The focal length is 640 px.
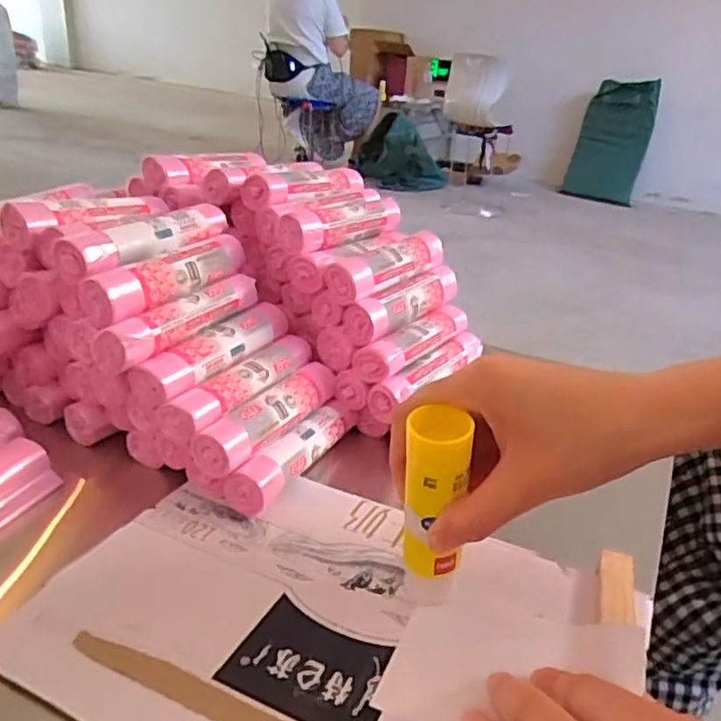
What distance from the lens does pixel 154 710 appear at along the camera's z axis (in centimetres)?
26.3

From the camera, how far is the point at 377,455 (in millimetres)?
463

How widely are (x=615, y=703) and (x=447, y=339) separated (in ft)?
0.997

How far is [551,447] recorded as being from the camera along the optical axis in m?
0.265

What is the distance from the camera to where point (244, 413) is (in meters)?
0.384

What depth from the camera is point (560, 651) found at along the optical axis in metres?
0.295

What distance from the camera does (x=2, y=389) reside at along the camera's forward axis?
0.488m

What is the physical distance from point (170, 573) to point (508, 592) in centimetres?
17.5

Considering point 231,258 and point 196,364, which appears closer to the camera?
point 196,364

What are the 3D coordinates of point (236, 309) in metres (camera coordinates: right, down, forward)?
(-0.084, -0.035, 0.447)

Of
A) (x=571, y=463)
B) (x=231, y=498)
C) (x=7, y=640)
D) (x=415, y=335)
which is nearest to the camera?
(x=571, y=463)

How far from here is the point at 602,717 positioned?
0.719 ft

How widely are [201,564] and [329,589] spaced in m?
0.070

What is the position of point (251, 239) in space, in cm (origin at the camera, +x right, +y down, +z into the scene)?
(-8.3, -9.3, 50.1)

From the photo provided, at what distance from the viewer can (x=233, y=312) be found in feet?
1.462

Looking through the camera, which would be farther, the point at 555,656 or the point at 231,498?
the point at 231,498

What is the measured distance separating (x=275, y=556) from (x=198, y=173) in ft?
1.108

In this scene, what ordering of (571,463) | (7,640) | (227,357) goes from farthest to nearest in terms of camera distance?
(227,357) > (7,640) > (571,463)

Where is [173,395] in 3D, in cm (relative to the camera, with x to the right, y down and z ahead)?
(-10.8, 2.1, 38.0)

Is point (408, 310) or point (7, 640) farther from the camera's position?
point (408, 310)

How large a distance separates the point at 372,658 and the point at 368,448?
187mm

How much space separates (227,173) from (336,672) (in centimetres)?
36.6

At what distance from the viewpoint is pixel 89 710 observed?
26.3 centimetres
